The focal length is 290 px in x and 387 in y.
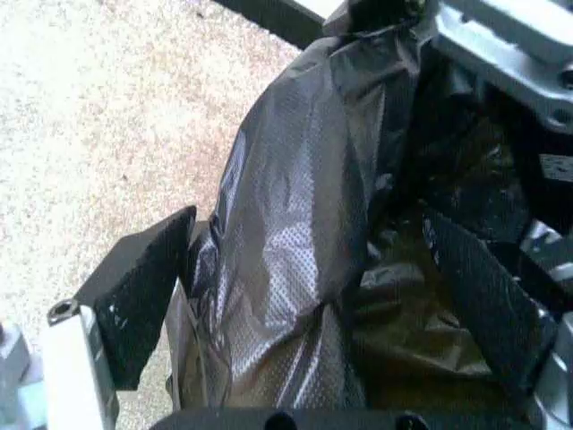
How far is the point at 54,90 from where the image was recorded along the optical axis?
12.55 inches

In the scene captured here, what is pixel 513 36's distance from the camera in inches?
2.81

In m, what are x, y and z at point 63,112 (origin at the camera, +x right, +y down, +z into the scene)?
(-0.245, -0.086, 0.316)

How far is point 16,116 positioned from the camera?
29.8cm

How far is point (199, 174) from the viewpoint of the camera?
35.6 centimetres

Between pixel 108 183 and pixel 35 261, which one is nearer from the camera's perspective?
pixel 35 261

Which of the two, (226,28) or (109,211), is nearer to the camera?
(109,211)

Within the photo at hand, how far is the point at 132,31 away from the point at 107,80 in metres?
0.066

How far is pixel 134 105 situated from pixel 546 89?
0.379 m

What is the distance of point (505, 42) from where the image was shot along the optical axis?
74mm

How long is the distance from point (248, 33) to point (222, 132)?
0.143 metres

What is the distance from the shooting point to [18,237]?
0.894 feet

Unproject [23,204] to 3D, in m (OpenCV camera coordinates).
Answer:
(-0.256, -0.009, 0.281)

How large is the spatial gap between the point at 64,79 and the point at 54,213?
0.122 meters

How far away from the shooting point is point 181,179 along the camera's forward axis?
1.137 feet

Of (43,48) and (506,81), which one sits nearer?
(506,81)

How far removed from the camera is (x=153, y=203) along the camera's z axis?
1.074 ft
